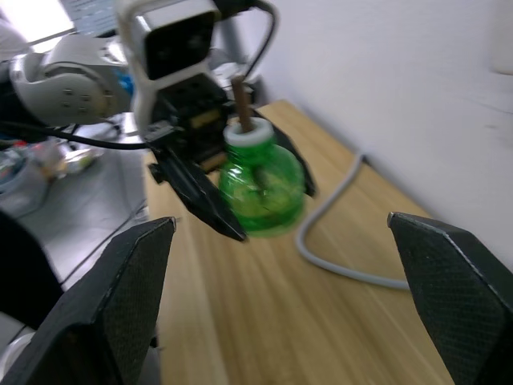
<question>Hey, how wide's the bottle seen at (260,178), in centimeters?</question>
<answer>around 4.2 centimeters</answer>
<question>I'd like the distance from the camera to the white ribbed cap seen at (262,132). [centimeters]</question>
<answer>around 14.9 centimeters</answer>
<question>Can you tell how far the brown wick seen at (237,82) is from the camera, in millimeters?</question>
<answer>around 140 millimeters</answer>
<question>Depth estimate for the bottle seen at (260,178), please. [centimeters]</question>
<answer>around 15.7 centimeters</answer>
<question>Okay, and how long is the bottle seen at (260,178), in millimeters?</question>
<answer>around 63 millimeters</answer>
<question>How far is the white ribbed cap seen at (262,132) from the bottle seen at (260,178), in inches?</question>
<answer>around 0.9 inches</answer>
